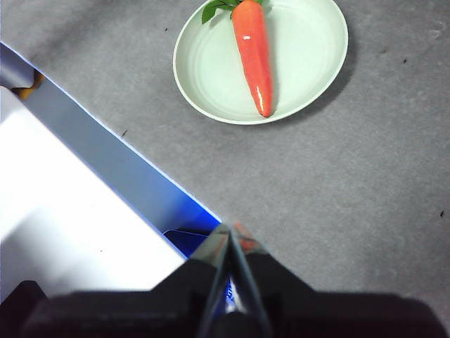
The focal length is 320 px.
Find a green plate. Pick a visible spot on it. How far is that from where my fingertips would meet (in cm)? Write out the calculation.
Where the fingertips would meet: pixel (230, 229), depth ≈ 13.4 cm
Green plate: pixel (303, 63), depth ≈ 36.3 cm
Ahead = object depth − fingertip depth = 36.3 − 13.4 = 22.9 cm
Right of the fingertips ≈ 8.3 cm
Down from the fingertips ≈ -14.5 cm
Distance = √(ahead² + right² + down²) = √(22.9² + 8.3² + (-14.5)²) = 28.3 cm
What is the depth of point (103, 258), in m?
0.358
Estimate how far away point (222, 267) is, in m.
0.105
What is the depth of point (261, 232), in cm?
31.4
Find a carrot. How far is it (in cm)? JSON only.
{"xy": [254, 56], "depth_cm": 34.8}
